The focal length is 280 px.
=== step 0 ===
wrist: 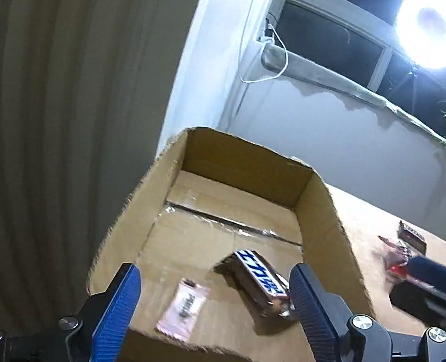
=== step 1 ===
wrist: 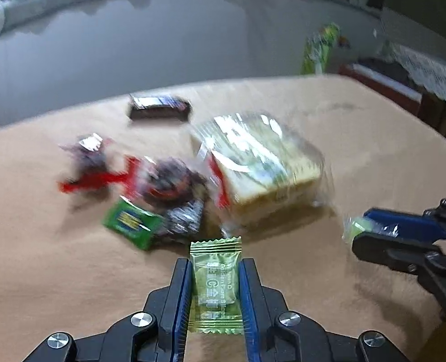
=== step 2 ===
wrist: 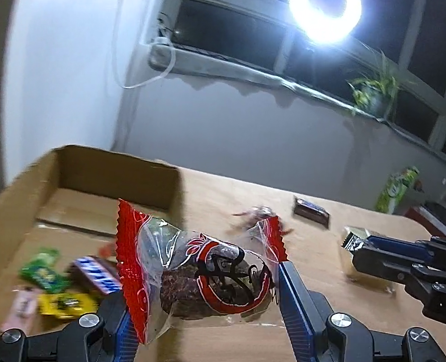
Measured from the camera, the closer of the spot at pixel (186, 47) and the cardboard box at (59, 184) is the cardboard box at (59, 184).
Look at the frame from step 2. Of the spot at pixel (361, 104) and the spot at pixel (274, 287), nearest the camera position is the spot at pixel (274, 287).
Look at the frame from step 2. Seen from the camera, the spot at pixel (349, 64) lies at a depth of 153.2cm.
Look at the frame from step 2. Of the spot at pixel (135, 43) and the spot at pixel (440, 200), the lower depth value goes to the spot at pixel (135, 43).
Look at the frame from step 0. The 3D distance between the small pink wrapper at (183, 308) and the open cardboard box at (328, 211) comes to 17.0cm.
